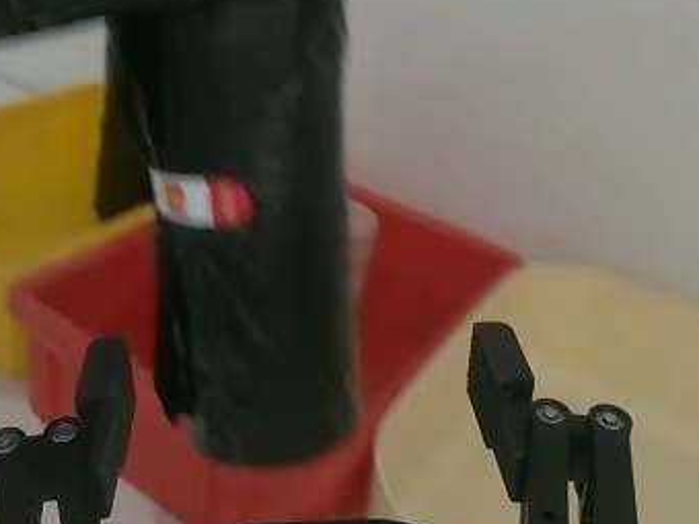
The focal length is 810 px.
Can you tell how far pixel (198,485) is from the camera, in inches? 13.7 inches.
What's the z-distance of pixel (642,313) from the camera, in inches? 18.6 inches.
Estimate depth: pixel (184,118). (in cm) 17.3 centimeters.
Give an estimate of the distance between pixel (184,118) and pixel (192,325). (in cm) 5.3 centimeters.
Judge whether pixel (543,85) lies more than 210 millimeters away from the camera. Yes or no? Yes.
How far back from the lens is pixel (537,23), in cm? 49.2 centimeters.
